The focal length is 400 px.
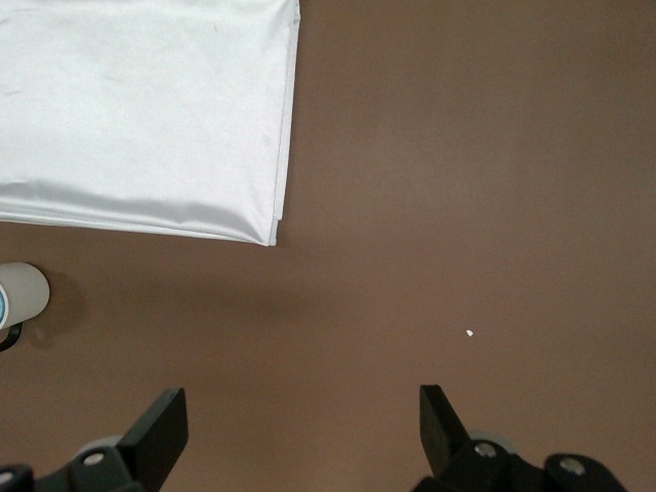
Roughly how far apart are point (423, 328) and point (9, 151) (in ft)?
2.149

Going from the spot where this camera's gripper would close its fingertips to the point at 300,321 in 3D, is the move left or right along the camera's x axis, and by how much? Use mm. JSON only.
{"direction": "left", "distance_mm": 33}

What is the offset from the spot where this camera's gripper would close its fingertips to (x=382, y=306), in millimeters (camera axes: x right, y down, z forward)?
(87, 27, 417)

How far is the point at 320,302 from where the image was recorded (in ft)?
1.911

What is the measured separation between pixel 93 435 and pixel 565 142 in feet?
2.710

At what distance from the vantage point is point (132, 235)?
57.9 centimetres

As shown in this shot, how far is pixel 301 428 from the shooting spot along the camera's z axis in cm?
60.2

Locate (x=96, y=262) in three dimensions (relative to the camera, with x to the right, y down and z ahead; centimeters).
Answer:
(-34.7, 2.3, 58.5)

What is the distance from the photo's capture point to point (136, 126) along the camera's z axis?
1.839 ft

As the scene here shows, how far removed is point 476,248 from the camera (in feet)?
1.863

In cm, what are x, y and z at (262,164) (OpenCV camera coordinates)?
(-9.5, -11.7, 55.8)

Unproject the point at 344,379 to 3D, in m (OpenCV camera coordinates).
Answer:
(0.022, 0.198, 0.593)

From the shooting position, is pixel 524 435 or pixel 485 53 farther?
pixel 524 435

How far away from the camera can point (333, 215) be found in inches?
22.39

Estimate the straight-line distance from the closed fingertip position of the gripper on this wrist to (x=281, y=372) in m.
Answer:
0.453

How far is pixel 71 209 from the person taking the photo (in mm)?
573

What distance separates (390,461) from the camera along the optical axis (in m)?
0.603

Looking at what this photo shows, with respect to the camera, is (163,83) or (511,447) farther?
(511,447)

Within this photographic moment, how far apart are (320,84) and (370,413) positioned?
48.5 cm

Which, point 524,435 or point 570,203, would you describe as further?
point 524,435

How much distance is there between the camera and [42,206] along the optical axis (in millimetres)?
574

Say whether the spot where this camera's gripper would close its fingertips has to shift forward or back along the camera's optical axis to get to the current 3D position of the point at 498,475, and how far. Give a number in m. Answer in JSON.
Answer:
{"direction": "back", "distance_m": 0.069}

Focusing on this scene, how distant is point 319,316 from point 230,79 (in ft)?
1.177

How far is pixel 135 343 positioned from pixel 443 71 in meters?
0.597

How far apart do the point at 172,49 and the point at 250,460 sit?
61.7cm
